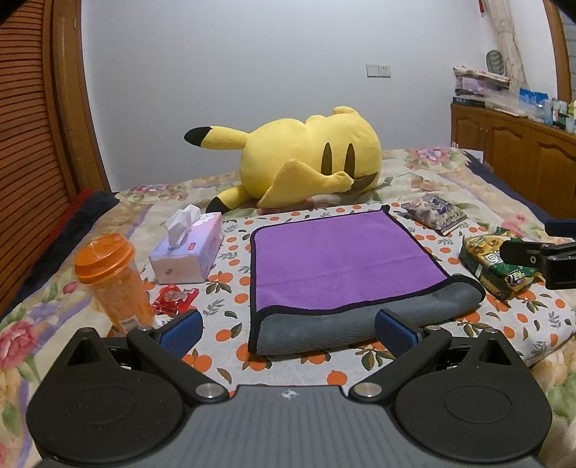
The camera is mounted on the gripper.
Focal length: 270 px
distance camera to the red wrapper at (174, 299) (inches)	14.2
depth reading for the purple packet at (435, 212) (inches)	19.1
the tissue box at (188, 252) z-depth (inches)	15.5
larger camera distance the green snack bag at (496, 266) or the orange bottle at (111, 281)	green snack bag
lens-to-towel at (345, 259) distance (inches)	16.8
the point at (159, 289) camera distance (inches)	16.0
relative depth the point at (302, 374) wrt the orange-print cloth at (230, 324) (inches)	-2.9
